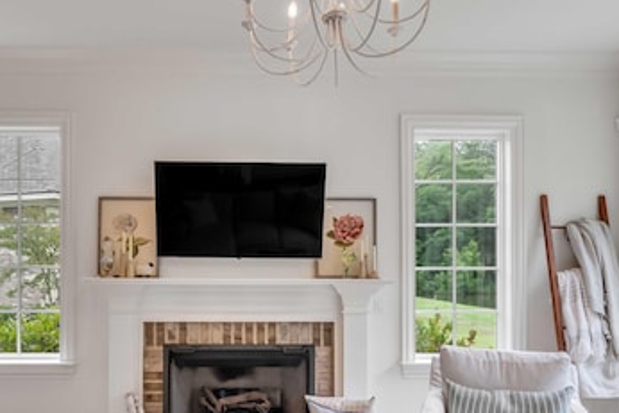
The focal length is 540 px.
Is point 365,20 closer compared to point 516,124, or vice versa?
point 365,20

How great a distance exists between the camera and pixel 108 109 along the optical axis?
361cm

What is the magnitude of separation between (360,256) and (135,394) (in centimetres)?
177

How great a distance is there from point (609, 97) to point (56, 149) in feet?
12.8

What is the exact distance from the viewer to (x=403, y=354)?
12.3 feet

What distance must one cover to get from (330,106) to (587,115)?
1.82 m

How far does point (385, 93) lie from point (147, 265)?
2.03m

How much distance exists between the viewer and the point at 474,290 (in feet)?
13.1

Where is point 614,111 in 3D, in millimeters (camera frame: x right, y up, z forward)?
(2103, 632, 4166)

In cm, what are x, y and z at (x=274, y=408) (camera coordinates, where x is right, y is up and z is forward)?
(-25, -143, 364)

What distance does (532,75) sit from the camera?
4095 millimetres

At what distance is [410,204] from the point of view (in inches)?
152

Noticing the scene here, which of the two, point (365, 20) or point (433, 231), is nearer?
point (365, 20)

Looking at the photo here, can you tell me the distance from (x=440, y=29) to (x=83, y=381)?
3.24m

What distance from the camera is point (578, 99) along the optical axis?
414 centimetres

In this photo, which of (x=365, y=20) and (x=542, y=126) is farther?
(x=542, y=126)

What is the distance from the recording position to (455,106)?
13.2 feet

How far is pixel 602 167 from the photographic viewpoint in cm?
410

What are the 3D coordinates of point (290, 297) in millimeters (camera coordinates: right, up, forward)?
(-137, -620, 3547)

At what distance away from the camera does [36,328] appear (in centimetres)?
345

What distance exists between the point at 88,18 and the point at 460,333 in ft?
10.5
